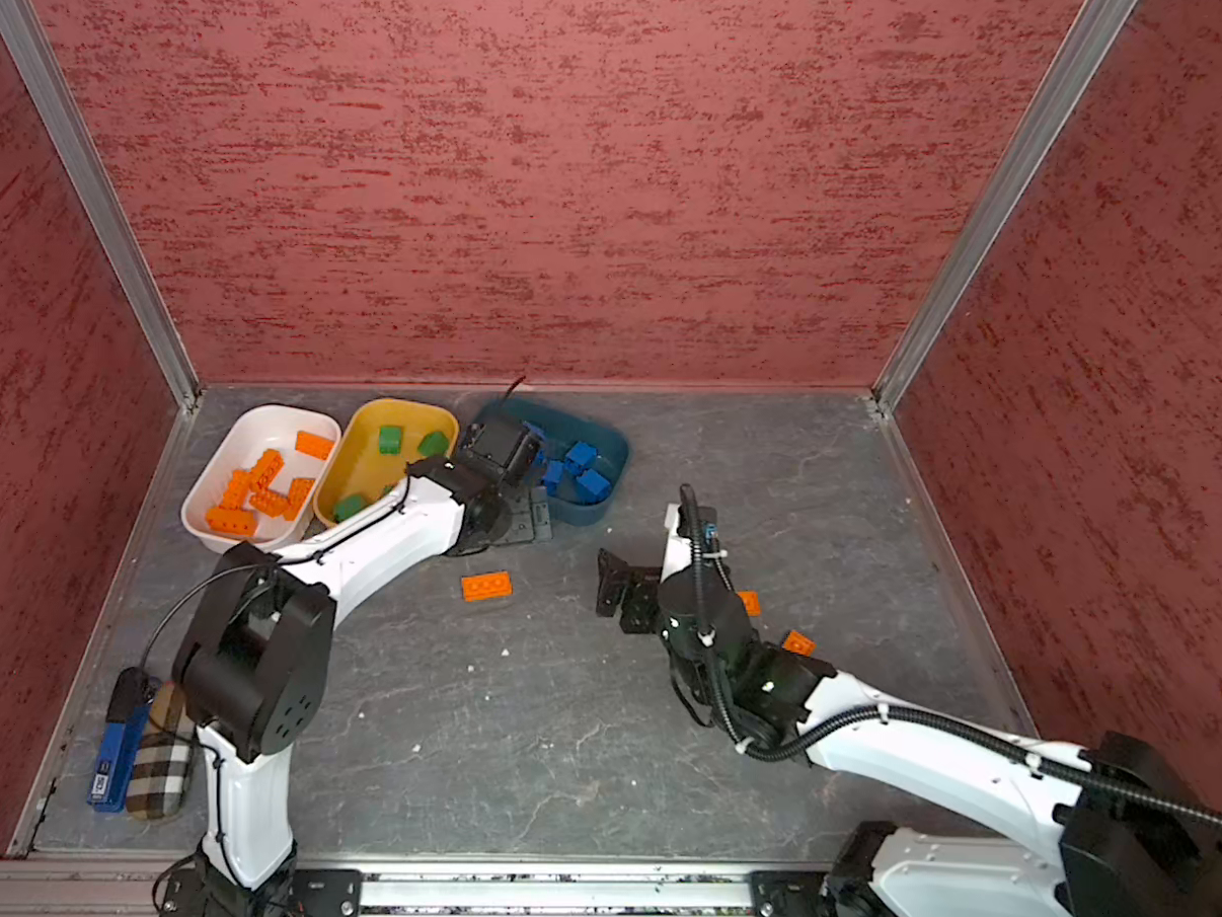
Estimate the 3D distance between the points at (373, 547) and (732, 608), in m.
0.298
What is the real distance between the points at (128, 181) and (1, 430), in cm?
38.4
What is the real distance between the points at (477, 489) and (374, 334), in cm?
58.8
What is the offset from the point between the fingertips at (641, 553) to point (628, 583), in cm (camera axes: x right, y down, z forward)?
-3.0, 1.9, -8.7
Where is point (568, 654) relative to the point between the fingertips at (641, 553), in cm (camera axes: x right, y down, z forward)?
-7.4, 14.3, 10.6
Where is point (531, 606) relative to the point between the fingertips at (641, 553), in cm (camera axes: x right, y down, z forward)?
-12.1, 9.0, 15.0
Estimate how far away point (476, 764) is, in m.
0.861
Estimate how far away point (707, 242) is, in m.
1.040
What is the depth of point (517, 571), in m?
1.023
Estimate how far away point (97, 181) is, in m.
0.963
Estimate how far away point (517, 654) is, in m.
0.941
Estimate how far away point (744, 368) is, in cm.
124.0
